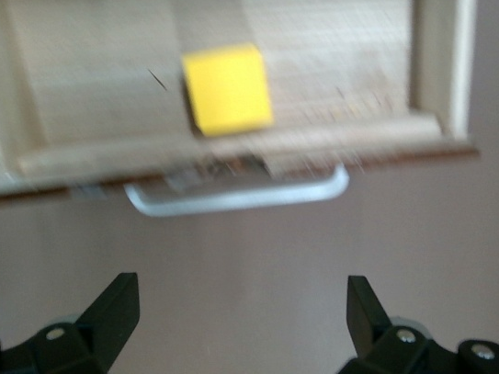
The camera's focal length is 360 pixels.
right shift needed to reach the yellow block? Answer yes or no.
no
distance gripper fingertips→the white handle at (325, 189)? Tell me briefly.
0.130 m, roughly.
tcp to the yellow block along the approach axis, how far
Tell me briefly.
0.088 m forward.
